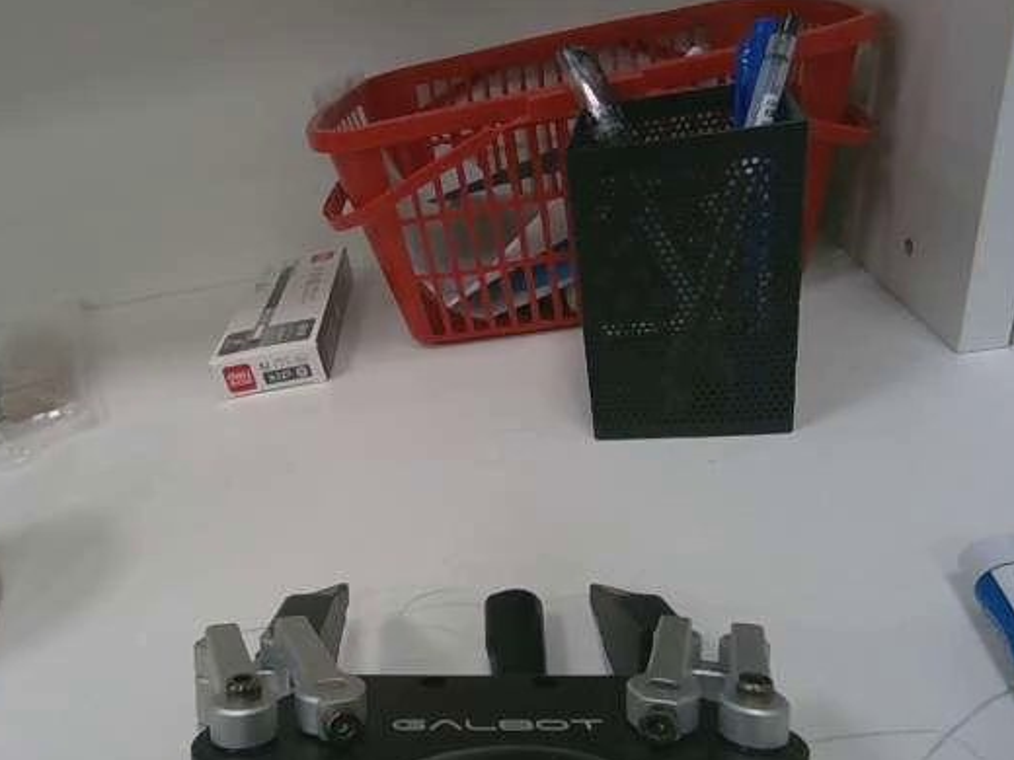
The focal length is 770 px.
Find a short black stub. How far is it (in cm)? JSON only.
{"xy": [511, 632], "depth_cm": 20.7}
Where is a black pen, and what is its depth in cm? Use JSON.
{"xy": [587, 88], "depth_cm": 28.5}
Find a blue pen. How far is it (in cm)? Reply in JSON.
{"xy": [749, 75], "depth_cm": 26.2}
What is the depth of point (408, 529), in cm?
27.8
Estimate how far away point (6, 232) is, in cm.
55.2
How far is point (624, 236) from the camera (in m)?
0.252
